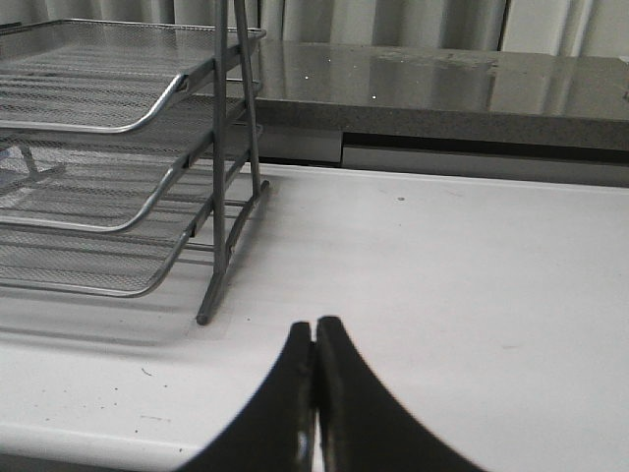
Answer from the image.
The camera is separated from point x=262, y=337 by 15 in.
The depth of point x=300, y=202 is 24 in.
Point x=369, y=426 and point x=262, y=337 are 13 in apart.
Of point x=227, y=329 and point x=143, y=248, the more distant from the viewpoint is point x=143, y=248.
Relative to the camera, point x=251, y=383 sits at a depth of 13 in.
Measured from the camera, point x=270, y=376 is 3 in away.
